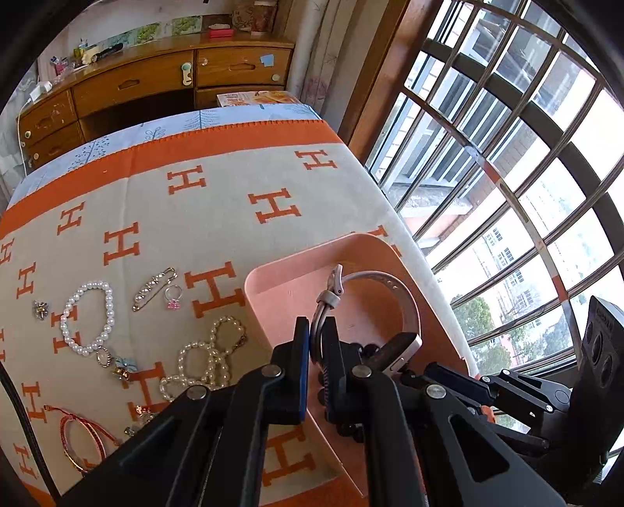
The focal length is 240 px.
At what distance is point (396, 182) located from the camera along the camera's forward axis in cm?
123.2

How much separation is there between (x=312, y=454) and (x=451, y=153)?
4.959ft

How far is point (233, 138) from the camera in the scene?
30.3cm

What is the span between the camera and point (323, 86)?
0.723 meters

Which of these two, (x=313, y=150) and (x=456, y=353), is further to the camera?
(x=313, y=150)

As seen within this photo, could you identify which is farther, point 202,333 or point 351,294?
point 351,294

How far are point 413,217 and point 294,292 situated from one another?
133.5cm

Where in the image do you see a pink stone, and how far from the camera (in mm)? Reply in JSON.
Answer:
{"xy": [173, 298], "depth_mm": 181}

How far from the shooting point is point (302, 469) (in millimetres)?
138

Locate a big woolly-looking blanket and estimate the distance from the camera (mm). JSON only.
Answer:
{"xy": [218, 203], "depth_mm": 241}

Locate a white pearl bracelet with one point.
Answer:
[90,319]

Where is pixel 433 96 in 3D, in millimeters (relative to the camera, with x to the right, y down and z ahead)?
(334, -456, 468)

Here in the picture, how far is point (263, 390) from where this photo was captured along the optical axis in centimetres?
6.9

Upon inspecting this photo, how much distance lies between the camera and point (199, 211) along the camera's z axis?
0.231 metres

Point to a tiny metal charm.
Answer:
(40, 309)

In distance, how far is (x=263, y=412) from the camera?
0.062 m

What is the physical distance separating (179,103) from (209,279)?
83.7cm

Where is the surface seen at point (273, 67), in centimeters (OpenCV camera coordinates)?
(-13.0, -70.3, 63.5)

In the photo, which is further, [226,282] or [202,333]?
[226,282]

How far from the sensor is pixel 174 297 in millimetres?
183

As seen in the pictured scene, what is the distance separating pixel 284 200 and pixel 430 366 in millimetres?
219

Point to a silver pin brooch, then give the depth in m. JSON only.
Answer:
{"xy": [154, 288], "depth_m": 0.182}
